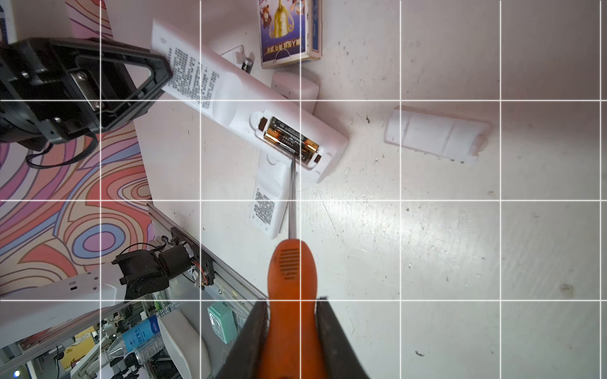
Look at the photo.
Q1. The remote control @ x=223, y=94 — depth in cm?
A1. I'd say 18.3 centimeters.

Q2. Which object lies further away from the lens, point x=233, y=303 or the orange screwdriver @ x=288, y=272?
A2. Point x=233, y=303, I'd say.

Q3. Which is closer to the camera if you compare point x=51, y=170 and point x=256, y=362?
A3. Point x=256, y=362 is closer to the camera.

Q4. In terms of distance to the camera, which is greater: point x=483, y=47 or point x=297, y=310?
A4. Point x=483, y=47 is deeper.

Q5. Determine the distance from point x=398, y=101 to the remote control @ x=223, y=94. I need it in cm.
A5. Close to 14.1 centimeters.

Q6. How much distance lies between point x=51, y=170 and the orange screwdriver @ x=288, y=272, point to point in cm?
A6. About 75.6 centimeters.

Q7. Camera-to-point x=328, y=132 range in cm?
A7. Maybe 18.0 centimeters.

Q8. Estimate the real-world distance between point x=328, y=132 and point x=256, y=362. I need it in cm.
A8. It comes to 15.4 centimeters.

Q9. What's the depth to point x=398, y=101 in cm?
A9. Estimated at 15.7 centimeters.

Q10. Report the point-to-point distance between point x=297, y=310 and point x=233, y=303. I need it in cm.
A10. Around 41.4 centimeters.

